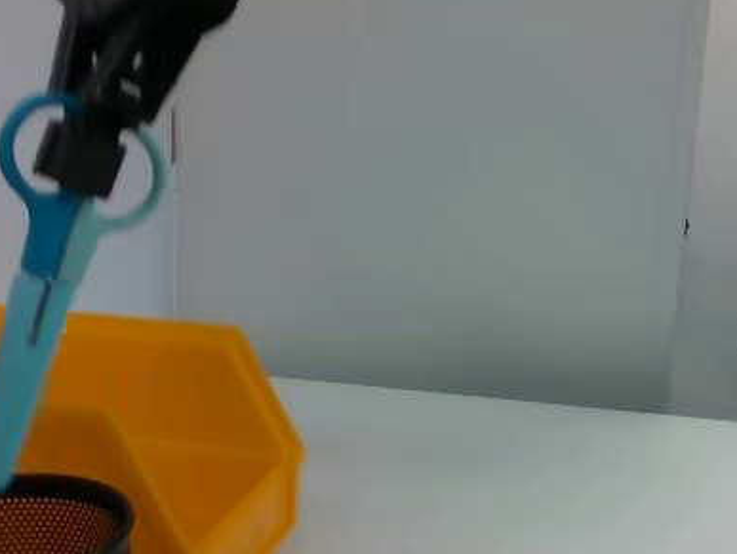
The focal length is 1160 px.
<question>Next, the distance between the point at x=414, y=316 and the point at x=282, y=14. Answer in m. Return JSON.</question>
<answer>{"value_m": 0.257}</answer>
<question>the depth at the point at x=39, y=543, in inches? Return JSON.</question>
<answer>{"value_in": 16.1}</answer>
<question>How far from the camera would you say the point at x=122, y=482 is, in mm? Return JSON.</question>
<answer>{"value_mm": 434}</answer>
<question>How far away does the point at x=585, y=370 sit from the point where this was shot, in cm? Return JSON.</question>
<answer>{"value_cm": 91.7}</answer>
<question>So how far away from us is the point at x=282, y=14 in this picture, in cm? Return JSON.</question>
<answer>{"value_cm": 91.0}</answer>
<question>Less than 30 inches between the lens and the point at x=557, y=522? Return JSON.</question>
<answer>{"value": true}</answer>
